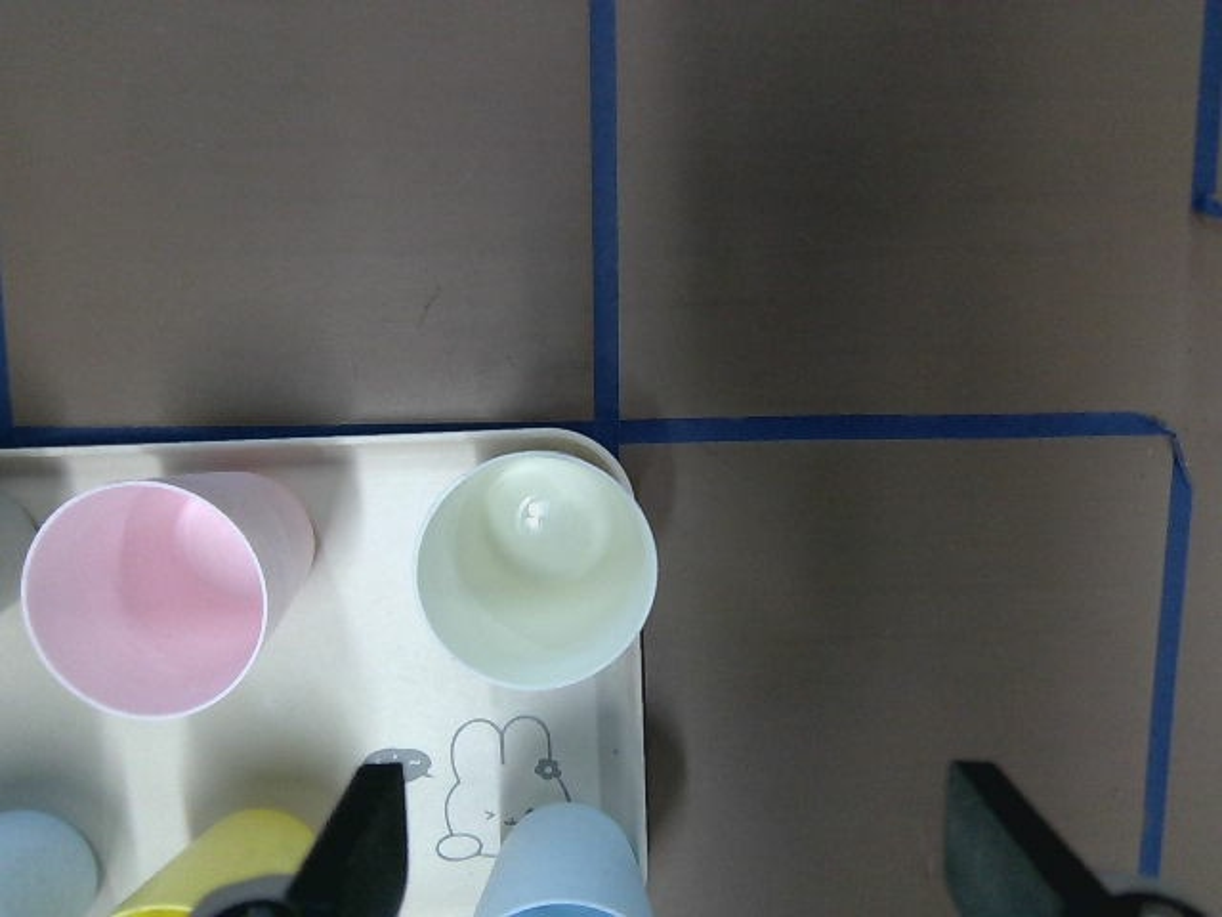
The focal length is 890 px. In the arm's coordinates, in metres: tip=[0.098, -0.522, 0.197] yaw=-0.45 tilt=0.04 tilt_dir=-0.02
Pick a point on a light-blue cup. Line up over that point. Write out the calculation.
Light-blue cup: pixel (566, 864)
Spot straight below the gripper: (641, 597)
Gap right in the image ≈ -0.028 m
Gap up in the image ≈ -0.103 m
Image right, in the arm's axes = (cos(yaw), sin(yaw)) = (cos(-0.45), sin(-0.45)) = (0.900, -0.435)
Image up, in the arm's axes = (-sin(yaw), cos(yaw)) = (0.435, 0.900)
Move = gap right × image right + gap up × image up = -0.028 × (0.900, -0.435) + (-0.103) × (0.435, 0.900) = (-0.070, -0.081) m
Goal = tip + move = (0.098, -0.522) + (-0.070, -0.081) = (0.028, -0.603) m
Length of the move = √((-0.070)² + (-0.081)²) = 0.107 m
Lined up already (within 0.02 m)? 0.107 ≥ 0.02, so no
